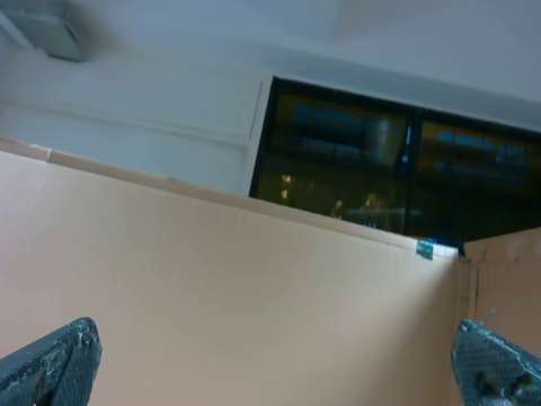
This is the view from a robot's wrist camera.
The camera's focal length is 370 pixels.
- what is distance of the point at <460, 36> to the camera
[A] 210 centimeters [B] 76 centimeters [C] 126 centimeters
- A
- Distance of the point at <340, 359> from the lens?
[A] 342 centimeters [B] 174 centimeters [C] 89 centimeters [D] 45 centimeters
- C
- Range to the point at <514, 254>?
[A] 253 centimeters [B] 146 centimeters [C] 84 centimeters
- C
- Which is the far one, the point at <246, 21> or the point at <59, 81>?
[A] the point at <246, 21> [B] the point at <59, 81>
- B
